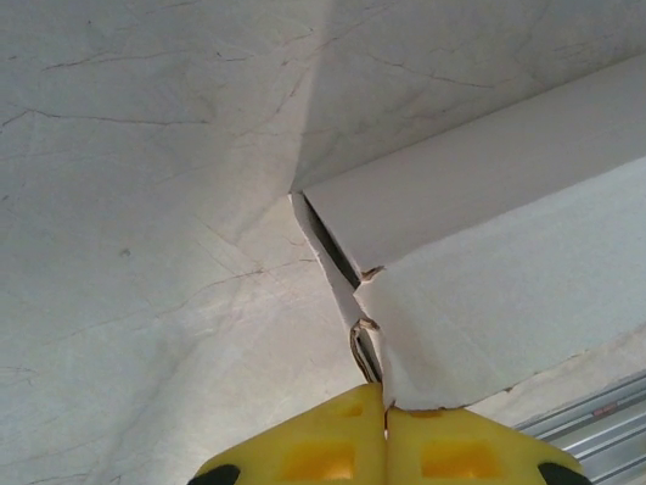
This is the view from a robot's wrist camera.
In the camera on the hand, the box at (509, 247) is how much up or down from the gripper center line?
up: 2.9 cm
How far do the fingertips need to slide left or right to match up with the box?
right: 2.4 cm
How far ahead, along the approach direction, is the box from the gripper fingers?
about 1.3 cm
